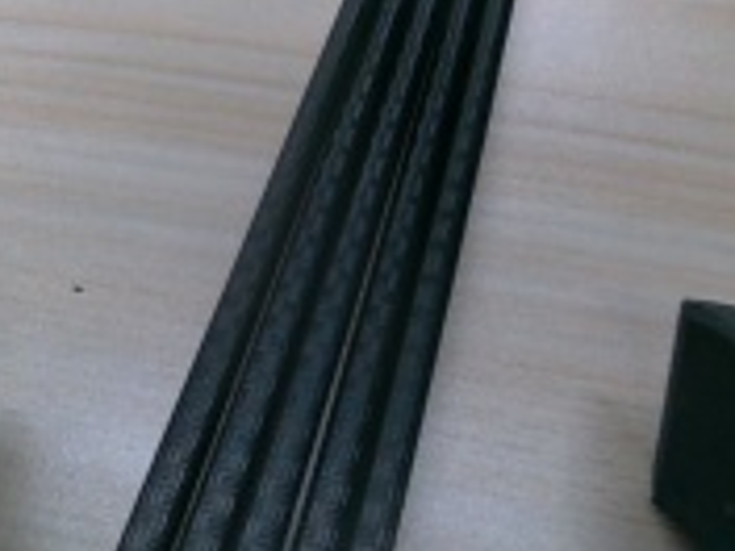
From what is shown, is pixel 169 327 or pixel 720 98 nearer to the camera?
pixel 169 327

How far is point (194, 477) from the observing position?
100 mm

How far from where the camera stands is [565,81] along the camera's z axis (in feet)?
0.455

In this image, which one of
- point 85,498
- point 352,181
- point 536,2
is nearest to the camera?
point 85,498

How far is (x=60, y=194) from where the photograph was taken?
0.388 feet

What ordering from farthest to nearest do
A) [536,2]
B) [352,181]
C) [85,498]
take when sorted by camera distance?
[536,2], [352,181], [85,498]

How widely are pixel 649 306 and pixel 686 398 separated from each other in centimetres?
3.3

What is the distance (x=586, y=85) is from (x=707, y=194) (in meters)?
0.023

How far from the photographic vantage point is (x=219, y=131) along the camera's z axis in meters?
0.127

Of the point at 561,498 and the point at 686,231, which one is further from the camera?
the point at 686,231

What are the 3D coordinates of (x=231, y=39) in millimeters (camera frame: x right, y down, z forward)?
(-21, -35, 135)

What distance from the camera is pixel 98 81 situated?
128 mm

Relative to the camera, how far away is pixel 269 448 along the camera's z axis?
4.02 inches

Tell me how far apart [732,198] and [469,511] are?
0.059 meters

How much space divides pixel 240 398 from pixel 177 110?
0.046 m

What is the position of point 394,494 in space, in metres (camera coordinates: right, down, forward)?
(0.003, 0.024, 0.100)

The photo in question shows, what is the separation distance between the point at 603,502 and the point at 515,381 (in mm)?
17

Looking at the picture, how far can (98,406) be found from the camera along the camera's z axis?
0.104 meters

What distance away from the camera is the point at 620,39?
0.473 ft

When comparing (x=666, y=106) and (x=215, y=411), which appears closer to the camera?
(x=215, y=411)

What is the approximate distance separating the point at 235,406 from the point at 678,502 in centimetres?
4.9

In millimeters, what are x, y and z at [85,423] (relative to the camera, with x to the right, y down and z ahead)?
(-33, 17, 103)

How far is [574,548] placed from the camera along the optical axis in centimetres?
10.4
